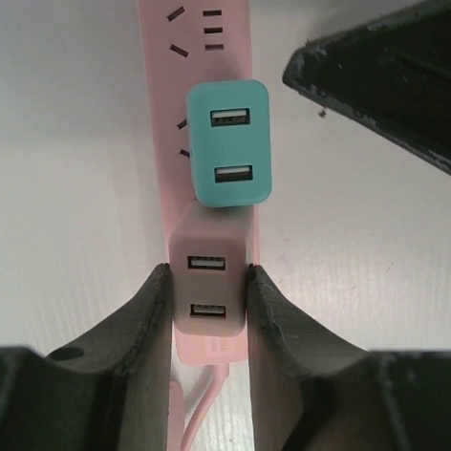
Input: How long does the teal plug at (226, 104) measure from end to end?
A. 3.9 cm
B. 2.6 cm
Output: A
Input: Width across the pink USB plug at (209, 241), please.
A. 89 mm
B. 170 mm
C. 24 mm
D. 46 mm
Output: C
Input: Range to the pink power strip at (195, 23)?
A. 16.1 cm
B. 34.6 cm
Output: A
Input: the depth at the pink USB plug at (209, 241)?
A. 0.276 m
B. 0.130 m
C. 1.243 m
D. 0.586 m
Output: B
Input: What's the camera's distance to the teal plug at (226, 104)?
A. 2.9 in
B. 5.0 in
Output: B
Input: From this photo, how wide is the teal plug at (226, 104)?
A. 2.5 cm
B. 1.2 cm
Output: A
